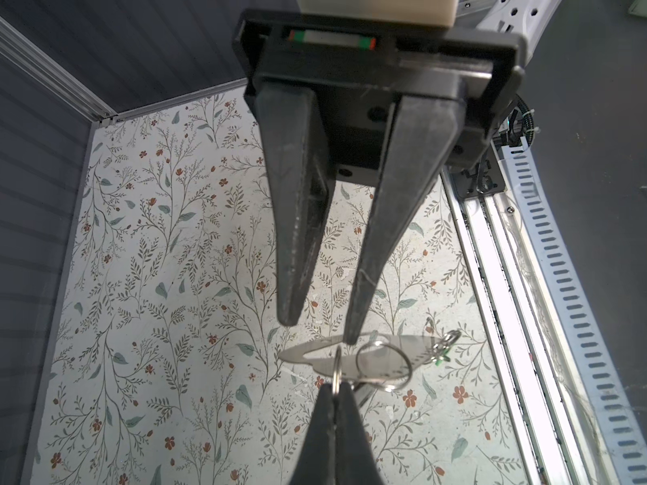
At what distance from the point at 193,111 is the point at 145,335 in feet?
1.404

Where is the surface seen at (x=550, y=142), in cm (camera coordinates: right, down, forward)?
(35.2, -14.5, 40.9)

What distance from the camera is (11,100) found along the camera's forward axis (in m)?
0.534

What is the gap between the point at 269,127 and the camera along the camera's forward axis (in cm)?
9.6

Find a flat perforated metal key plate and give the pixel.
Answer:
(365, 357)

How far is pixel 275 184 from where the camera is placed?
0.317ft

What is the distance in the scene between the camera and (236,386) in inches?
16.06

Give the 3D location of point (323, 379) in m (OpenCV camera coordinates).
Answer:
(0.001, 0.181, 0.385)

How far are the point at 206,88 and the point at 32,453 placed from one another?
2.358 ft

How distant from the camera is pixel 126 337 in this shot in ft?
1.547

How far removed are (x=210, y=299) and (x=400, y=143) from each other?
1.453ft

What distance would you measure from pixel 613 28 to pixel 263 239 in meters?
0.676

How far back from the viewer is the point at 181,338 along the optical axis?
450 mm

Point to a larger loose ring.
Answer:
[407,369]

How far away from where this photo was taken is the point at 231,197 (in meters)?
0.509

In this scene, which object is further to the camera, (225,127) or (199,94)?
(199,94)

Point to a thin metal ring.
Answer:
(337, 363)

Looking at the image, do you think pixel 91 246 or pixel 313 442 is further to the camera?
pixel 91 246

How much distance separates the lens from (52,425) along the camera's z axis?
0.454 metres
